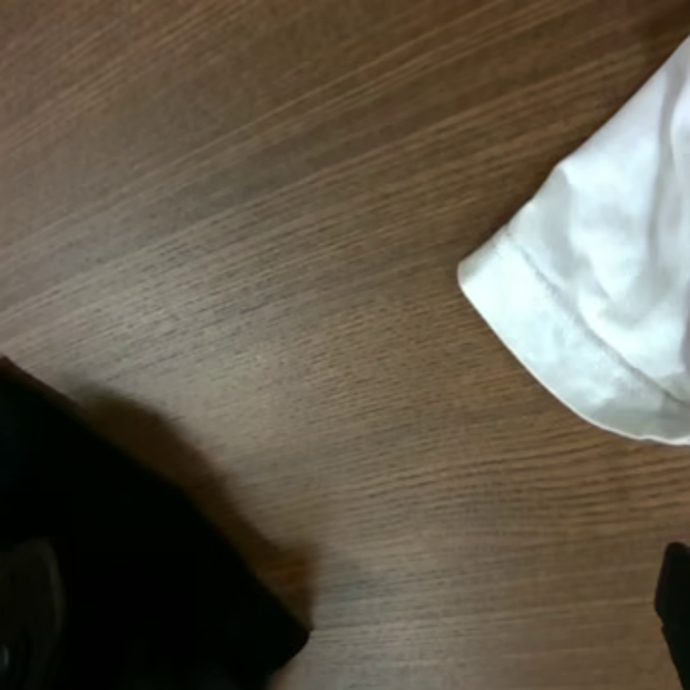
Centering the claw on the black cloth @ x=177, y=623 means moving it 8 centimetres left and 14 centimetres down.
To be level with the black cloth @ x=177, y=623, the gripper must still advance 11 centimetres.
